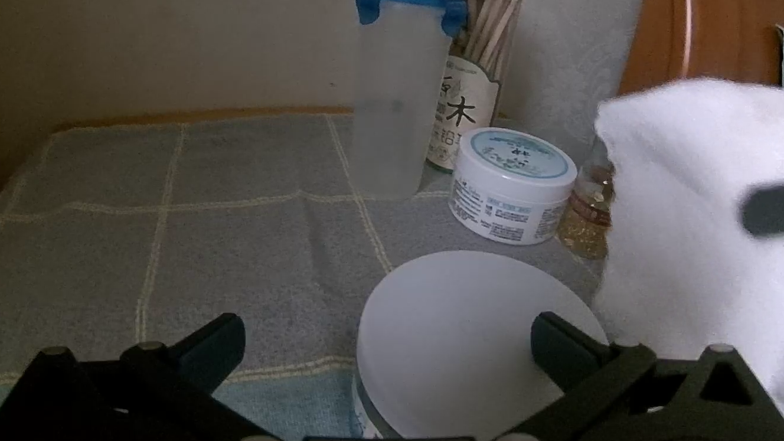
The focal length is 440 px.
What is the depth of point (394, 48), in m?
0.277
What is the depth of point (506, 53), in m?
0.350
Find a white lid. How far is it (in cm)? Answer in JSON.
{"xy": [516, 166], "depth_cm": 30.7}
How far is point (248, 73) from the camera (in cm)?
44.2
